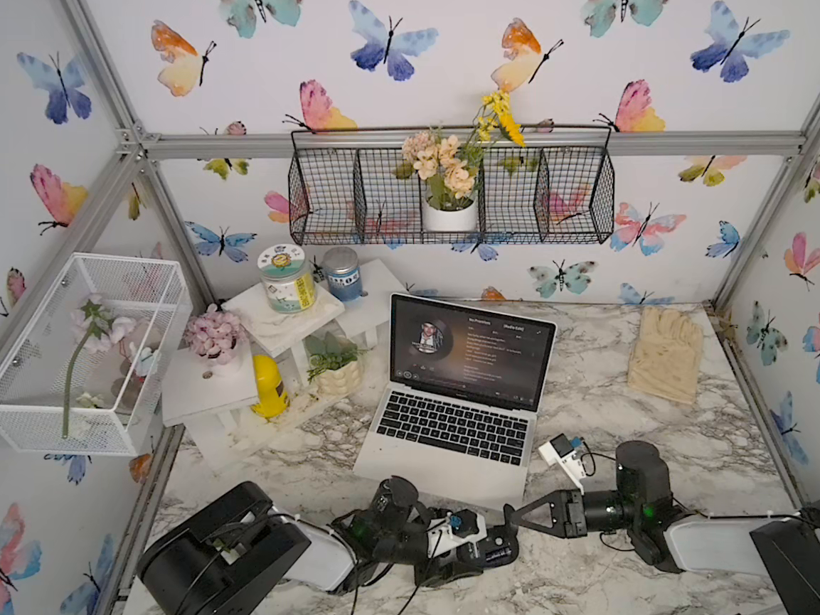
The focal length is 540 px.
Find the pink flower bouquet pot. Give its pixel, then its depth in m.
(215, 334), 0.826 m
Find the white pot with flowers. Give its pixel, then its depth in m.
(448, 166), 0.826 m
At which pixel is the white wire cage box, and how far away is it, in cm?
(97, 359), 76.0 cm
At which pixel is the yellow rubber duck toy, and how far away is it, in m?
(269, 404), 0.982 m
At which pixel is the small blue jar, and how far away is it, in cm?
(341, 263), 98.5 cm
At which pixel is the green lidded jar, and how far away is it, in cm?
(291, 278), 84.7 cm
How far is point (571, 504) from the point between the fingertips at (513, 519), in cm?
9.5
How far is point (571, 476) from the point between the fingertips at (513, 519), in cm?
10.7
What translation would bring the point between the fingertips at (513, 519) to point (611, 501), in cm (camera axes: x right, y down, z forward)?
13.4, -3.6, -3.4
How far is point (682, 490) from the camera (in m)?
0.948
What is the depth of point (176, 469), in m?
0.974
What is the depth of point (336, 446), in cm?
100.3
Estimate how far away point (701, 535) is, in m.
0.614
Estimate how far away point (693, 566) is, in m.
0.639
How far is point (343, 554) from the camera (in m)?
0.640
